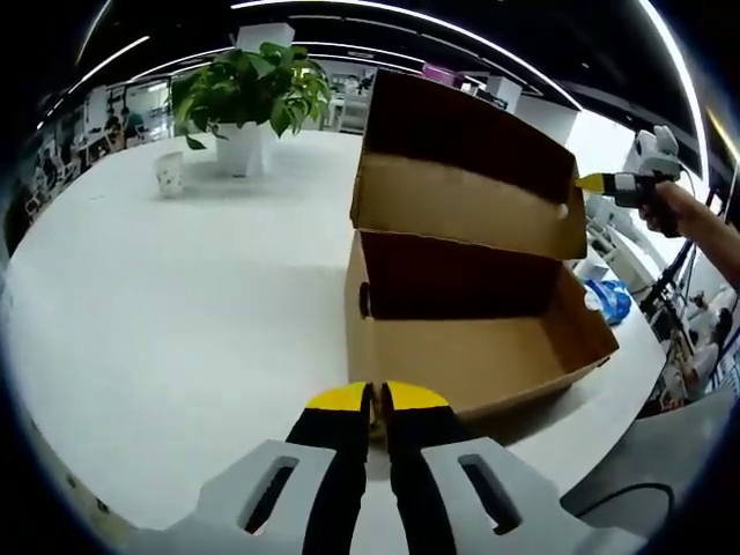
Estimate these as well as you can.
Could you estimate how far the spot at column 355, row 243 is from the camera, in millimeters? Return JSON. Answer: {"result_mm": 191}
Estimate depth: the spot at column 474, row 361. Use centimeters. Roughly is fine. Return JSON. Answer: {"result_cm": 22}
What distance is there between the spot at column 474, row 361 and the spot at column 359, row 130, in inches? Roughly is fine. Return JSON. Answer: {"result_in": 121}
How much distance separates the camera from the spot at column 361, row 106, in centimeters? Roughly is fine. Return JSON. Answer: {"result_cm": 241}
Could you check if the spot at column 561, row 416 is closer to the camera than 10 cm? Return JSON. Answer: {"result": false}
